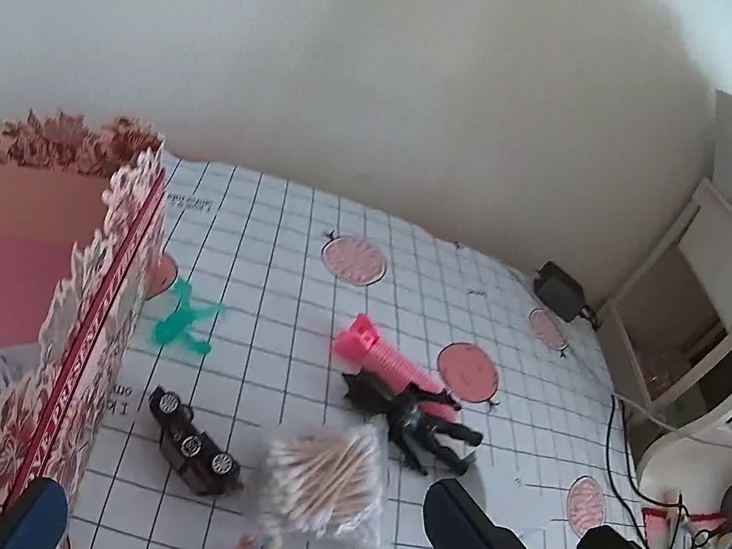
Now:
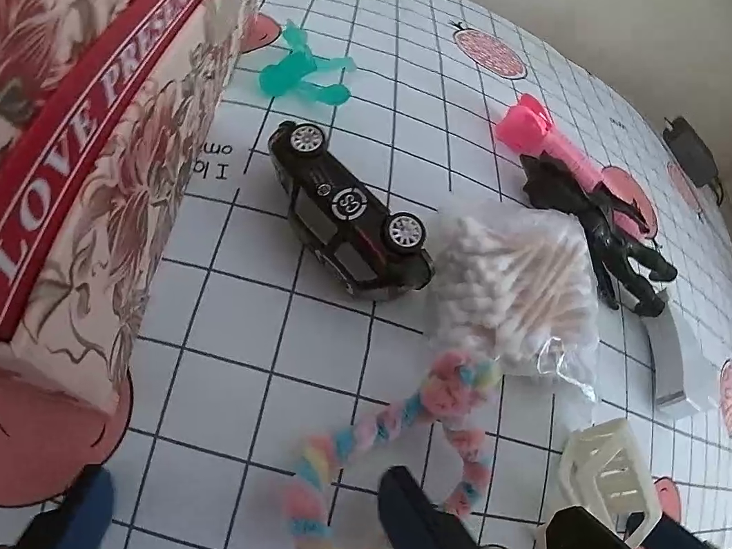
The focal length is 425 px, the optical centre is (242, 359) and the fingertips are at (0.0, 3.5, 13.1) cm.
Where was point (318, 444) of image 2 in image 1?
out of view
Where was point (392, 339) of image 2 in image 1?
[224, 520]
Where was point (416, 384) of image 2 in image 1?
[233, 548]
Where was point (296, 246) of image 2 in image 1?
[166, 464]
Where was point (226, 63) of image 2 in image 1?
[128, 331]
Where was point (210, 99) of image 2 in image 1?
[115, 363]
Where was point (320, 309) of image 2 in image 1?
[180, 502]
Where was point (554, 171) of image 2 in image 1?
[369, 382]
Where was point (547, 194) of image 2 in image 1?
[365, 398]
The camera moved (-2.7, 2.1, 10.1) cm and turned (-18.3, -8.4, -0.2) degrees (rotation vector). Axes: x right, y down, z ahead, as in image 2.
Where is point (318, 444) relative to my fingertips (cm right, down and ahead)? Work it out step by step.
Match in image 1: out of view, so can't triangulate
Estimated depth ≈ 12.7 cm
Right of the camera = (x − centre x) × depth ÷ focal length = (318 − 242) × 12.7 ÷ 425 = 2.3 cm
Down from the camera = (y − centre y) × depth ÷ focal length = (444 − 359) × 12.7 ÷ 425 = 2.5 cm
Offset = (right, down, depth) − fingertips = (2.3, 2.5, 12.7) − (0.0, 3.5, 13.1) = (2.3, -1.0, -0.4) cm
Between the fingers? maybe
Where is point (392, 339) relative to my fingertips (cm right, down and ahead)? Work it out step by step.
Match in image 1: (224, 520)
Lens distortion: too large to triangulate
Estimated depth ≈ 13.9 cm
Right of the camera ≈ 5.1 cm
Down from the camera ≈ -0.7 cm
Offset = (right, down, depth) − fingertips = (5.1, -0.7, 13.9) − (0.0, 3.5, 13.1) = (5.1, -4.2, 0.8) cm
Between the fingers? no
